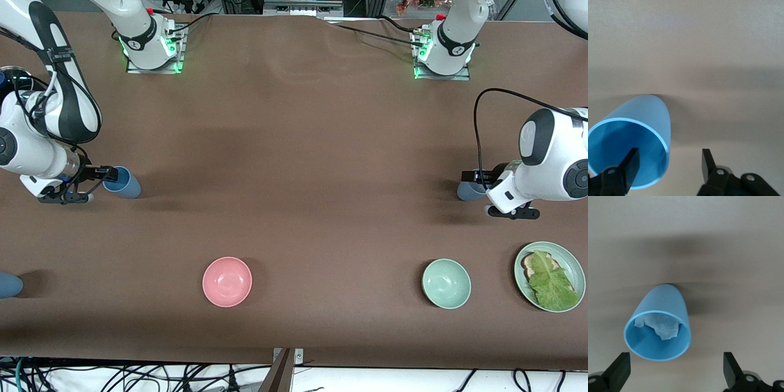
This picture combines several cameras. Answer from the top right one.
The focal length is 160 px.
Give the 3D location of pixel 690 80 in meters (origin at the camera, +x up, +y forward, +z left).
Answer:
(0.024, 0.224, -0.007)

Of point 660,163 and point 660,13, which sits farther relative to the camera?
point 660,13

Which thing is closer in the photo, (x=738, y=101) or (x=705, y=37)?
(x=705, y=37)

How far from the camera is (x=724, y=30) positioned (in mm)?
204

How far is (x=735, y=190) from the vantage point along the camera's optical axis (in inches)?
4.01

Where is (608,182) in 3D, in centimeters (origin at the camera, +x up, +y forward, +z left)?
(-5.4, 9.8, 5.0)

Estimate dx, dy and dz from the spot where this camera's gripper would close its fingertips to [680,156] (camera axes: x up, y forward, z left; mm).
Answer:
(-39, 104, -5)

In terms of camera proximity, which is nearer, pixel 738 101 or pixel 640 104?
pixel 640 104

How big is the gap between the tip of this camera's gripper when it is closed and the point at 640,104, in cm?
6.4

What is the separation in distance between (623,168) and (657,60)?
0.14 metres

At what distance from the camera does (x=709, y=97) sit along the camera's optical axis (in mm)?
233

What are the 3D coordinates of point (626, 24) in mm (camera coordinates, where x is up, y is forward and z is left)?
(94, 199, 75)

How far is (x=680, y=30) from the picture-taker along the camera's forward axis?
0.664ft

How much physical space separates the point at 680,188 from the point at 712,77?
0.700ft

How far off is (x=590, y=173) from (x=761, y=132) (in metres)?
0.30

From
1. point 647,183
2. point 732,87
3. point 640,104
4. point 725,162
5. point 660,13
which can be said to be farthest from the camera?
point 725,162

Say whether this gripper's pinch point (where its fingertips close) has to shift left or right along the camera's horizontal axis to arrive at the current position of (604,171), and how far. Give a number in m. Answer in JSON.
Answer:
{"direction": "left", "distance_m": 0.044}

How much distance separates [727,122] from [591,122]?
21.3cm

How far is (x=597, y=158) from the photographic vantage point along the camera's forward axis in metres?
0.15

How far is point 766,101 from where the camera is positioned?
0.24 m

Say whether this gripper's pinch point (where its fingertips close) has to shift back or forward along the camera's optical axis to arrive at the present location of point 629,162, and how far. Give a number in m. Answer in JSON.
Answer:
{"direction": "back", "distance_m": 0.036}

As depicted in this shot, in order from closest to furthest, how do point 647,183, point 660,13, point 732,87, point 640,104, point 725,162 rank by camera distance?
point 647,183 → point 640,104 → point 660,13 → point 732,87 → point 725,162

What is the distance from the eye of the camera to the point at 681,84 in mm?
226

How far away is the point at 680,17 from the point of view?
19.7 centimetres

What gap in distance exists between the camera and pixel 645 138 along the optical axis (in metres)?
0.22

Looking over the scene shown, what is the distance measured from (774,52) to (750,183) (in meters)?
0.18

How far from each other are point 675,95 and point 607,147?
11.0 centimetres
